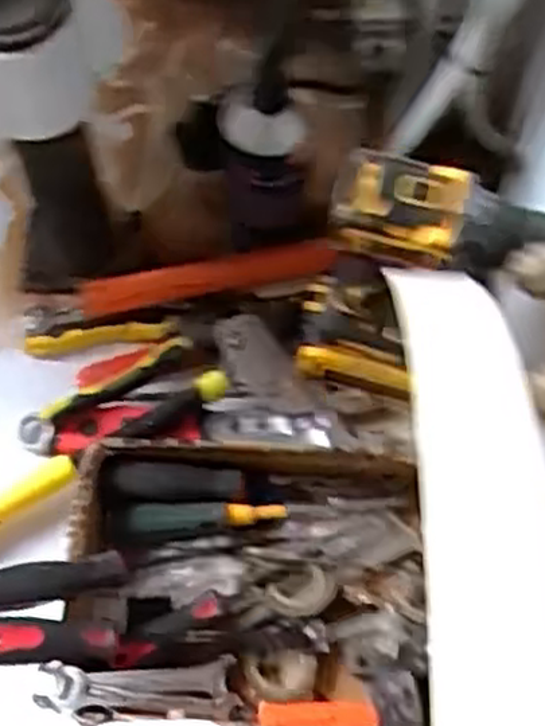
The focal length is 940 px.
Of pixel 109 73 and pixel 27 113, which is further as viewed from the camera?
pixel 109 73

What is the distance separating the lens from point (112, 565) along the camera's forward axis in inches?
25.49

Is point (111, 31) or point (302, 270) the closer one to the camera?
point (302, 270)

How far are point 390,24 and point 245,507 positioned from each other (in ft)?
1.24

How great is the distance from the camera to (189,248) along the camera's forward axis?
0.79 metres

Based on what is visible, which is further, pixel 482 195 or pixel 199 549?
pixel 199 549

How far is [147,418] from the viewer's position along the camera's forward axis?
76.0 centimetres

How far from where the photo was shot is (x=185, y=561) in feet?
2.29

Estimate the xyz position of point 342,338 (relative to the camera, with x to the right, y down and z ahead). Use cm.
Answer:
(5.3, -1.9, 73.3)

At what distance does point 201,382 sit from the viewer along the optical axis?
753 millimetres

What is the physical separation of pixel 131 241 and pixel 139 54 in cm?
23.6

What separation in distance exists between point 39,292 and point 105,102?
220mm

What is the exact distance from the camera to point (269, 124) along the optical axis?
0.68m

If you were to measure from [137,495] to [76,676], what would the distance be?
0.15 metres

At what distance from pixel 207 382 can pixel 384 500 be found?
16.7cm

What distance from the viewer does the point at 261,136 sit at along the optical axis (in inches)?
27.24

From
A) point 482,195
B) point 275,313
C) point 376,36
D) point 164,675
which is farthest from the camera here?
point 275,313

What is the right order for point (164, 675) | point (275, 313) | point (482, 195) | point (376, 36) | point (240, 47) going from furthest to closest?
1. point (240, 47)
2. point (275, 313)
3. point (376, 36)
4. point (164, 675)
5. point (482, 195)

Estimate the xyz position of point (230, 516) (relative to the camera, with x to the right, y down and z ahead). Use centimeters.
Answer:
(-3.3, 11.9, 72.0)

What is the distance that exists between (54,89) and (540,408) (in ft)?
1.14

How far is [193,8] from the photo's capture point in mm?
897

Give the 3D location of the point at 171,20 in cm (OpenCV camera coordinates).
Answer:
(-9.9, -33.1, 91.4)

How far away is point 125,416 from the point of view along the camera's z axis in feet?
2.50
